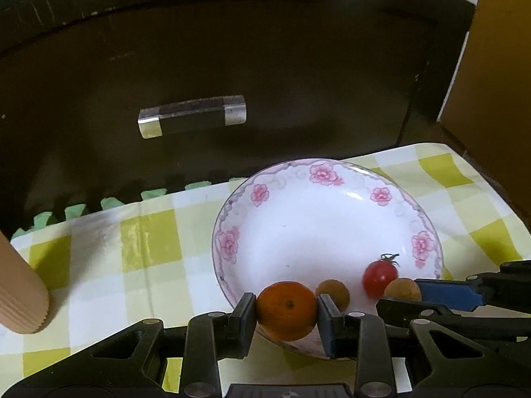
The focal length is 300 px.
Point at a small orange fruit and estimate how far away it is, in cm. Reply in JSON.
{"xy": [286, 305], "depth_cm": 13.7}
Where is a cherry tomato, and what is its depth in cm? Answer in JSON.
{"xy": [380, 273], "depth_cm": 21.3}
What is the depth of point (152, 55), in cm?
18.2
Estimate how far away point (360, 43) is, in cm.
22.1
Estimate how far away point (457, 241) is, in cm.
27.0
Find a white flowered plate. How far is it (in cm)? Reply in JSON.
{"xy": [309, 222], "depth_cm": 26.5}
